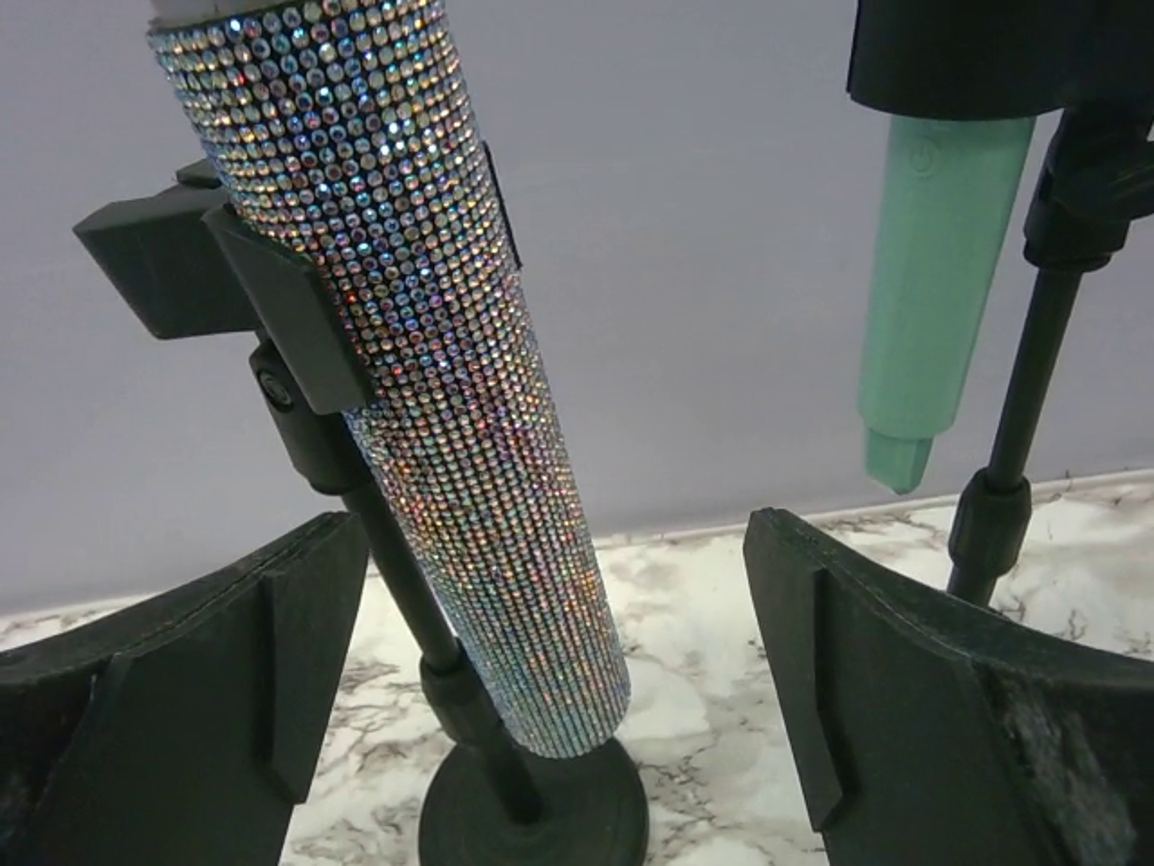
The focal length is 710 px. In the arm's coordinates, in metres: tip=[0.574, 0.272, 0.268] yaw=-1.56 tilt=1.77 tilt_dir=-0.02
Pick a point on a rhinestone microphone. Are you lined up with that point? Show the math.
Rhinestone microphone: at (449, 359)
Spot straight below the gripper: (552, 530)
Gap right in the picture ~ -0.007 m
Gap up in the picture ~ -0.007 m (measured in the arm's xy plane; from this camera angle, the point appears above the landing spot)
Picture right, in the arm's axes = (cos(yaw), sin(yaw)) = (cos(-1.56), sin(-1.56)) = (0.011, -1.000)
Picture up, in the arm's axes = (-sin(yaw), cos(yaw)) = (1.000, 0.011)
Move = gap right * picture right + gap up * picture up = -0.007 * (0.011, -1.000) + (-0.007) * (1.000, 0.011) = (-0.007, 0.007) m
Goal = tip + move = (0.574, 0.272) + (-0.007, 0.007) = (0.567, 0.279) m
Distance to move = sqrt((-0.007)**2 + 0.007**2) = 0.010 m
Lined up (within 0.02 m)? 0.010 < 0.02, so yes
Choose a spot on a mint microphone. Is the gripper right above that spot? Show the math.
Mint microphone: at (938, 271)
Spot straight below the gripper: (552, 530)
Gap right in the picture ~ 0.107 m
Gap up in the picture ~ 0.074 m
Picture right, in the arm's axes = (cos(yaw), sin(yaw)) = (cos(-1.56), sin(-1.56)) = (0.011, -1.000)
Picture up, in the arm's axes = (-sin(yaw), cos(yaw)) = (1.000, 0.011)
Move = gap right * picture right + gap up * picture up = 0.107 * (0.011, -1.000) + 0.074 * (1.000, 0.011) = (0.075, -0.106) m
Goal = tip + move = (0.574, 0.272) + (0.075, -0.106) = (0.649, 0.166) m
Distance to move = sqrt(0.075**2 + (-0.106)**2) = 0.130 m
Lined up (within 0.02 m)? 0.130 >= 0.02, so no
